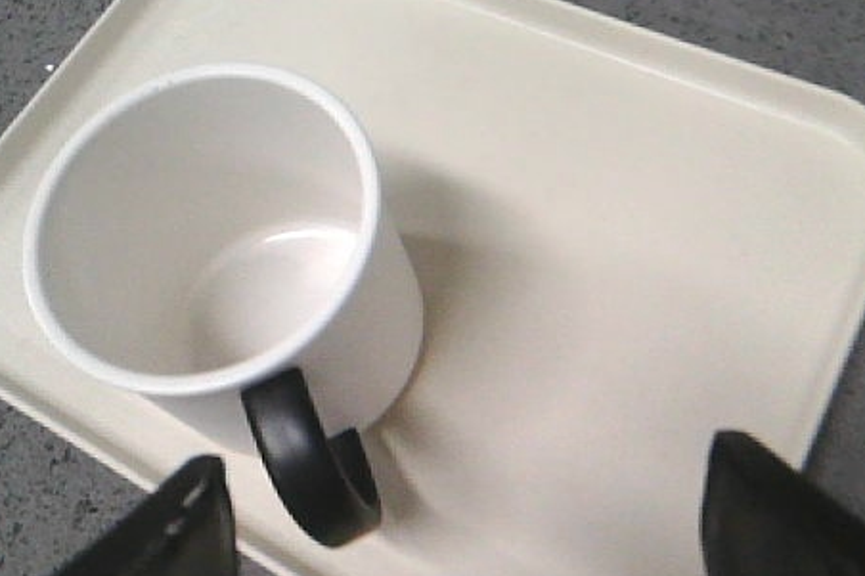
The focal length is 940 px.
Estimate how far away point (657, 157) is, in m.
0.33
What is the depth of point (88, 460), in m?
0.32
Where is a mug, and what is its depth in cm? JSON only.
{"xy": [217, 265], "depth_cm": 32.3}
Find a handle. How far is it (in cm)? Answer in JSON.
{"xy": [322, 479], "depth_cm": 22.8}
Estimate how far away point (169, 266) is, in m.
0.30
